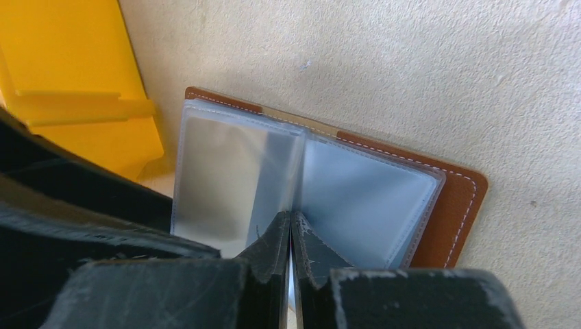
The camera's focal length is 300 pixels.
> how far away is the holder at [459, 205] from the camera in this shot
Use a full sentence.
From the lens, the holder at [459, 205] is about 10.9 centimetres away.
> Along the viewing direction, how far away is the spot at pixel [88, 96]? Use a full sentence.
The estimated depth of the spot at pixel [88, 96] from the camera is 16.6 centimetres.
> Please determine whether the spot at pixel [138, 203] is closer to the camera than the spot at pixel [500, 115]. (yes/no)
No
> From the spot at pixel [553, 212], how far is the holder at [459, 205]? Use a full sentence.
As the crow flies, the spot at pixel [553, 212] to the holder at [459, 205] is 2.8 centimetres.
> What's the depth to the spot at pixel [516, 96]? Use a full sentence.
From the viewpoint of this photo, the spot at pixel [516, 96] is 9.6 centimetres away.
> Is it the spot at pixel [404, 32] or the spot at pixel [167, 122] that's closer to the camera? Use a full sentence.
Measured from the camera, the closer of the spot at pixel [404, 32] and the spot at pixel [167, 122] is the spot at pixel [404, 32].
